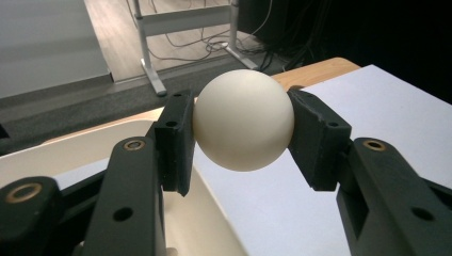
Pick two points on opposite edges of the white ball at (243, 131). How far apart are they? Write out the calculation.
Real size ≈ 4.6 cm
Edges: (243, 69), (243, 171)
Size in the image = 171 − 69 = 102 px
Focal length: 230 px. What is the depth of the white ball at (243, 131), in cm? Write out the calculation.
Distance from the camera = focal length × real size / size in the image = 230 × 4.6 / 102 = 10.4 cm
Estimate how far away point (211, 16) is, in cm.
181.2
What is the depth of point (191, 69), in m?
1.879
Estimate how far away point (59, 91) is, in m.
1.557
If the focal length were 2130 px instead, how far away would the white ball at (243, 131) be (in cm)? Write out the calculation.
Distance from the camera = focal length × real size / size in the image = 2130 × 4.6 / 102 = 96.1 cm
